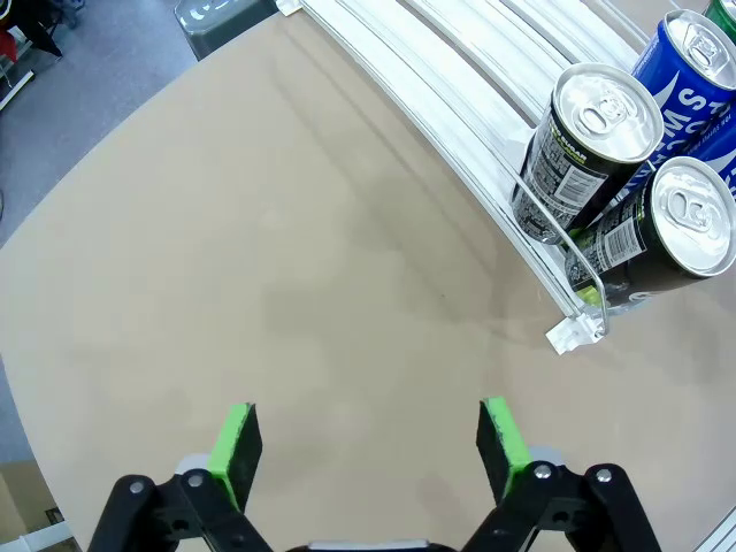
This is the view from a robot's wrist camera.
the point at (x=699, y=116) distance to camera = 6 in.
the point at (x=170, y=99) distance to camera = 13 in.
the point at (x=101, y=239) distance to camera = 12 in.
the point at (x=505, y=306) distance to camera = 10 in.
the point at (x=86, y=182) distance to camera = 13 in.
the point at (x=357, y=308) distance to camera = 11 in.
